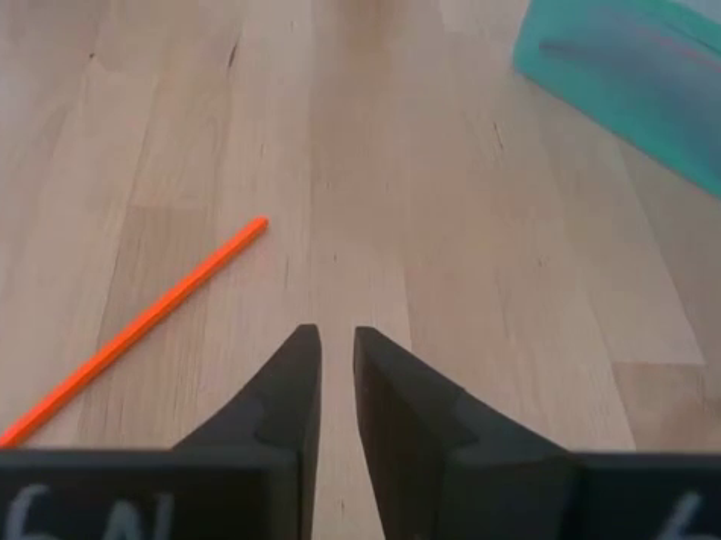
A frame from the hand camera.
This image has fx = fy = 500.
Question: Suppose I mirror this picture across its vertical axis. Would the teal bin @ x=668, y=70 then appear on the left or right?
Answer: left

Question: Turning the image 90 degrees clockwise, in which half would the teal bin @ x=668, y=70 land, bottom or top?
Answer: bottom

